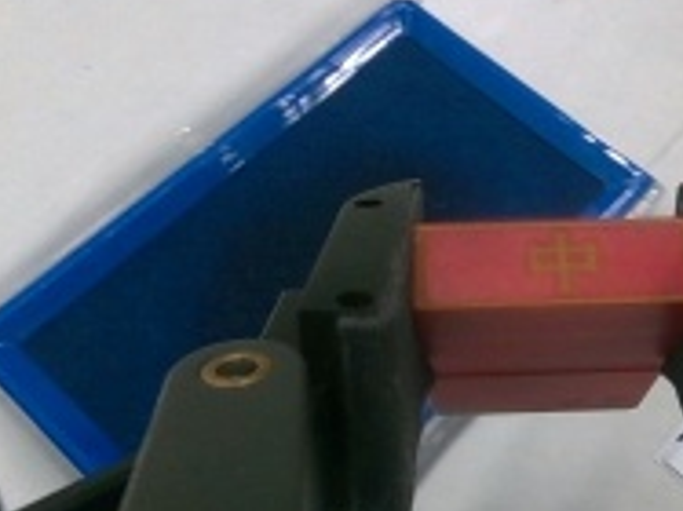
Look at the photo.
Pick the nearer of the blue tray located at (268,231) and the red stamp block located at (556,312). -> The red stamp block.
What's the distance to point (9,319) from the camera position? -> 18.0 centimetres.
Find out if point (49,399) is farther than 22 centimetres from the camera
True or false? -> False.
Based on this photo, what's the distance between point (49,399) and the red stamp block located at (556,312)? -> 11.9 centimetres.
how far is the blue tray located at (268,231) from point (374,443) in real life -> 10.7 centimetres.
